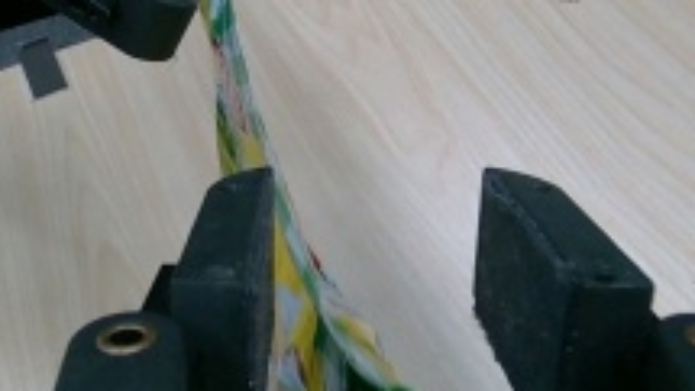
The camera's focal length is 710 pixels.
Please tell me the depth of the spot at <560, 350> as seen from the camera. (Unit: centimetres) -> 7.6
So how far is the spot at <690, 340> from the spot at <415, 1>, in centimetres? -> 39.9
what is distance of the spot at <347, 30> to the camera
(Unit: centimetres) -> 43.1
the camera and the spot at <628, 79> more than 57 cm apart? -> no
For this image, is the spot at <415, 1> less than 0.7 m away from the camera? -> yes
